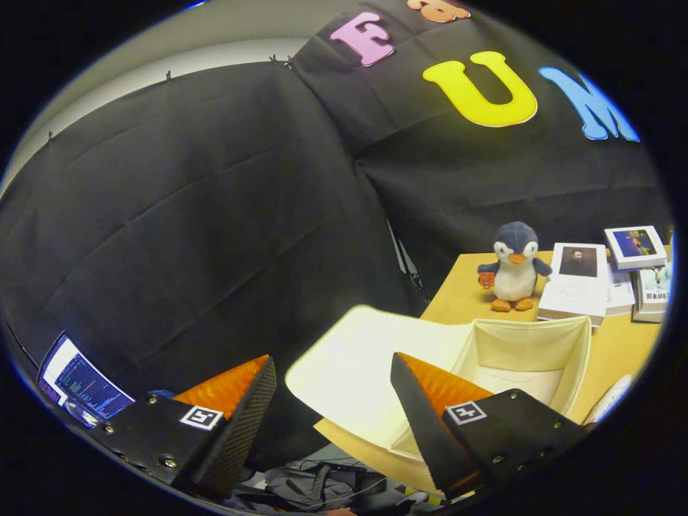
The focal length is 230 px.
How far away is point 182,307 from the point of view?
505 millimetres

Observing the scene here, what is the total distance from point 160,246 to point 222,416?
59.1 centimetres

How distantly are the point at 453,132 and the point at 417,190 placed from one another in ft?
1.029

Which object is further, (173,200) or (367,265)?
(367,265)

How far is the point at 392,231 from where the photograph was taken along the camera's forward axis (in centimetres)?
109.5

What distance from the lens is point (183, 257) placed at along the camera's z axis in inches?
20.06

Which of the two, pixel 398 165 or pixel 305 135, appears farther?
pixel 398 165

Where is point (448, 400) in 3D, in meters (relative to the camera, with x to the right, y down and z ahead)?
(0.049, 0.072, 0.080)

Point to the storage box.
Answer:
(532,358)

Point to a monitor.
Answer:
(81,383)

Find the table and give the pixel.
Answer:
[618,351]

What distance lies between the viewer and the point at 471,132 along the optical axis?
571 millimetres

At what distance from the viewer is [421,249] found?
1.046 meters

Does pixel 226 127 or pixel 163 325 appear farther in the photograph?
pixel 226 127

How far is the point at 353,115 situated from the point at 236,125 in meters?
0.480

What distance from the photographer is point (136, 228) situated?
41.3cm

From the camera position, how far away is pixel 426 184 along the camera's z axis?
82.6cm

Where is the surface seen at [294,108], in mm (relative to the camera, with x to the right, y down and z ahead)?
(-173, -648, 700)

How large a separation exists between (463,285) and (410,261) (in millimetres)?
494

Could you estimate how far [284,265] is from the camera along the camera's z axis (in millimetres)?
720

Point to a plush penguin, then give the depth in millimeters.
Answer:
(514, 266), 420 millimeters
